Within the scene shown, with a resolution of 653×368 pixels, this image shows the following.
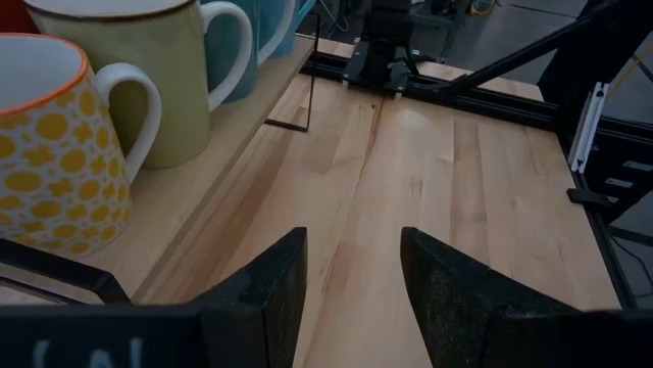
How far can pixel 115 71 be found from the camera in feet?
0.584

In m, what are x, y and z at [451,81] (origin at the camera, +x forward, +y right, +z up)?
(0.644, 0.240, 0.207)

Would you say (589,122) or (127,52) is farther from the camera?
(589,122)

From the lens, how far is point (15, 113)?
0.130 metres

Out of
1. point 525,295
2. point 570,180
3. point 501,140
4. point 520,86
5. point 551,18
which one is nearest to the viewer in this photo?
point 525,295

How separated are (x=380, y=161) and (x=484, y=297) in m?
0.466

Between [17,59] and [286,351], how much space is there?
0.209 m

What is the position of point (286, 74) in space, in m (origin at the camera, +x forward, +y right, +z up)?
(0.385, -0.050, 0.132)

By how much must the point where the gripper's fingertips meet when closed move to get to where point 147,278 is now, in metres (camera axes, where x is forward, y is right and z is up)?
(0.089, -0.120, -0.036)

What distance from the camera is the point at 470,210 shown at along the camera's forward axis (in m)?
0.468

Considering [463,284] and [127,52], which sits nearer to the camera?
[463,284]

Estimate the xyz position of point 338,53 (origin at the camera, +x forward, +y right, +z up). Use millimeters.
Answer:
(738, 21, 298)

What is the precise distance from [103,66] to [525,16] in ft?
15.287

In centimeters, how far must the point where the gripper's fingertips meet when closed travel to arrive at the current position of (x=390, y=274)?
29.2

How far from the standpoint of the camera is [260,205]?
43.4 cm

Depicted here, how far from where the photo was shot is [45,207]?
0.528 feet

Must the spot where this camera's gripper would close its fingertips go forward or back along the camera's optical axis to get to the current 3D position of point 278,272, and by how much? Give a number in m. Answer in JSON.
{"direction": "back", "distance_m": 0.037}

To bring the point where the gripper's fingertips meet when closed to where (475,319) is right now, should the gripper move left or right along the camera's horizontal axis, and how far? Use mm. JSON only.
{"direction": "right", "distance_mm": 18}

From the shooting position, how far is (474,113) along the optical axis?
2.115 feet

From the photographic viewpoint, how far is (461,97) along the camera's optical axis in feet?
2.116

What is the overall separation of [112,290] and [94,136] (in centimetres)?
7.9

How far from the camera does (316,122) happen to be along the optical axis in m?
0.573

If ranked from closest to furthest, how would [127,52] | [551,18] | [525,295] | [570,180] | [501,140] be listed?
[525,295] → [127,52] → [570,180] → [501,140] → [551,18]

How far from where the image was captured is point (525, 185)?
517 mm

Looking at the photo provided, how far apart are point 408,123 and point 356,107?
0.327ft

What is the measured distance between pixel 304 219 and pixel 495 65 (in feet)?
1.443

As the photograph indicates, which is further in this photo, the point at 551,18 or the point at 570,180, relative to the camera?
the point at 551,18
